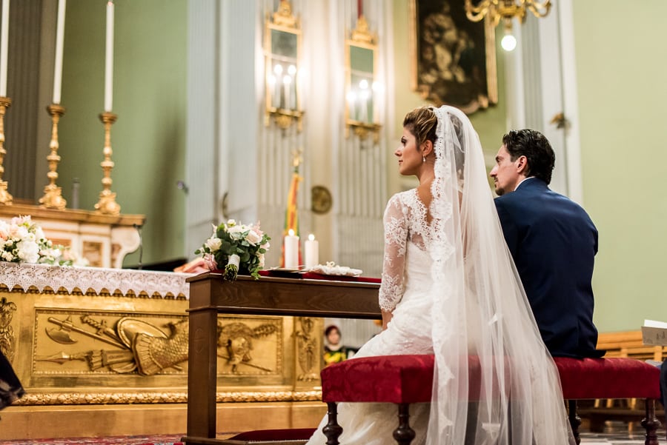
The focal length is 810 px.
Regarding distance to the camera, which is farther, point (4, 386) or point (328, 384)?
point (328, 384)

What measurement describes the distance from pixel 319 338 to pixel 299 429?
1504 millimetres

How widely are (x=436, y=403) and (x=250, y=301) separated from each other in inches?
62.9

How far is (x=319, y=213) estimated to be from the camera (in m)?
10.1

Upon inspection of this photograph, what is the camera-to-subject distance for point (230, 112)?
10320 mm

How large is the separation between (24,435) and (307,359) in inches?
87.5

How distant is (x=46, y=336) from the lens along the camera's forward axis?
18.2ft

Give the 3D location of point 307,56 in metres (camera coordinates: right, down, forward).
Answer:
(-0.34, -2.12, 10.29)

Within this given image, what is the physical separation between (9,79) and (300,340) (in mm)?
5789

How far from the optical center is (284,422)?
627 cm

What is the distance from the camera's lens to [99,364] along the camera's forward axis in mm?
5738

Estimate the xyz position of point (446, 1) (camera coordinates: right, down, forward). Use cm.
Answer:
(171, -334, 1217)

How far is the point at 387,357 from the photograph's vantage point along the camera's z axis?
335 centimetres

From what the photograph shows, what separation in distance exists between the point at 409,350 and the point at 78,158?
8.74m

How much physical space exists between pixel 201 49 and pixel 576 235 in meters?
8.20

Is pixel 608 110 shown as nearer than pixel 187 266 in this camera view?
No

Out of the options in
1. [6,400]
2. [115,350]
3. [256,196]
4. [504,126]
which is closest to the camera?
[6,400]

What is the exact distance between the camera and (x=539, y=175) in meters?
4.07

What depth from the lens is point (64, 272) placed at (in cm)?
563

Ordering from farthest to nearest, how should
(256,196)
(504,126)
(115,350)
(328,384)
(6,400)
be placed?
(504,126)
(256,196)
(115,350)
(328,384)
(6,400)

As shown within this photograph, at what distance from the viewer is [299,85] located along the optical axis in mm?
10078

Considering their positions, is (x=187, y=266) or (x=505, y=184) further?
(x=187, y=266)

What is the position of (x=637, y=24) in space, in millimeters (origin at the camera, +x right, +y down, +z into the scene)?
(3792, -2475, 10039)
